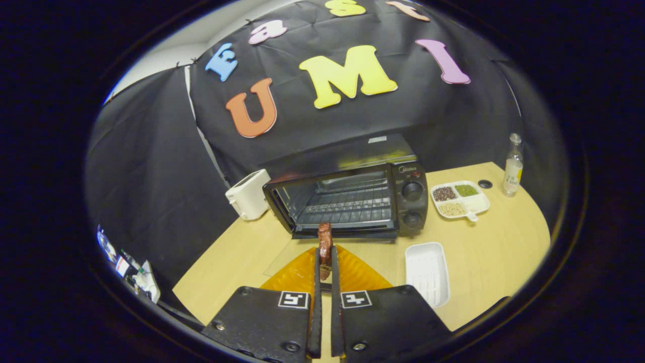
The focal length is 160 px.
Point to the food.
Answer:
(324, 247)

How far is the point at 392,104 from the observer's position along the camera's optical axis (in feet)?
1.73

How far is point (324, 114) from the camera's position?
24.44 inches

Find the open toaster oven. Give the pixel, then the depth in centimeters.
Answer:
(352,201), 45.5 centimeters

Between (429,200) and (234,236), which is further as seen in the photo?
(234,236)

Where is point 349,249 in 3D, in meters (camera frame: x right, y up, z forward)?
(0.053, -0.173, 0.343)

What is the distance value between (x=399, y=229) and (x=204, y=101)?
124.3 centimetres

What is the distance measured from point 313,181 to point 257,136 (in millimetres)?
589

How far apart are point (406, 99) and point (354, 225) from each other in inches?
22.48

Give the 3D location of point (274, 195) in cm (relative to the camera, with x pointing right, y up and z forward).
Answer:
(-12.2, -3.0, 36.6)

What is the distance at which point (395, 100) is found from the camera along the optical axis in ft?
1.70

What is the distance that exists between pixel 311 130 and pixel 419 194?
55.5 cm

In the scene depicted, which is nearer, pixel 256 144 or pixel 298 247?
pixel 298 247

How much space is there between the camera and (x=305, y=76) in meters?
0.55

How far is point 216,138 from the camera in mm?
773

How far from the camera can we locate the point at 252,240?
489 mm

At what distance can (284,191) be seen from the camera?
0.39 metres

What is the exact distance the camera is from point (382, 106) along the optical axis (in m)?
0.55

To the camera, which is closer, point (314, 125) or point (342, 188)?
point (342, 188)
